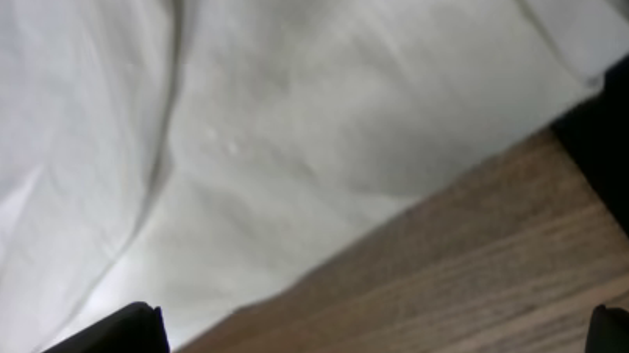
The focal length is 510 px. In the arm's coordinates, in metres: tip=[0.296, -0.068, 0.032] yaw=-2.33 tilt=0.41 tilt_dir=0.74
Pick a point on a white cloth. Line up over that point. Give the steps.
White cloth: pixel (150, 144)
Going straight down, the gripper lands at: (444, 215)
Gap right in the picture ~ -0.103 m
Gap up in the picture ~ 0.001 m
Picture right, in the arm's axes = (cos(yaw), sin(yaw)) = (cos(-2.33), sin(-2.33)) = (-0.688, -0.725)
Picture up, in the arm's axes = (-sin(yaw), cos(yaw)) = (0.725, -0.688)
Move = gap right * picture right + gap up * picture up = -0.103 * (-0.688, -0.725) + 0.001 * (0.725, -0.688) = (0.072, 0.074) m
Goal = tip + move = (0.296, -0.068) + (0.072, 0.074) = (0.368, 0.006) m
Length of the move = sqrt(0.072**2 + 0.074**2) = 0.103 m
Lined up already (within 0.02 m)? 0.103 >= 0.02, so no
